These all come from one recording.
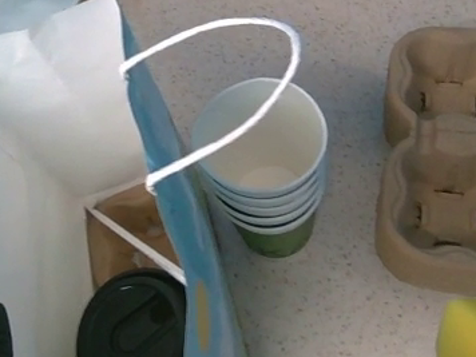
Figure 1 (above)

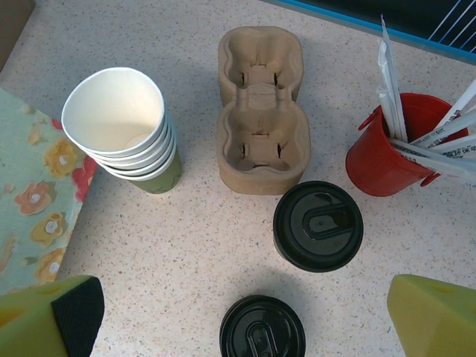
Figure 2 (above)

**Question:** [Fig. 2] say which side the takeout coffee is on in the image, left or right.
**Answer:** Right.

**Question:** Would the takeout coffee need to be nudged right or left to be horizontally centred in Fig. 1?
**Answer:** Right.

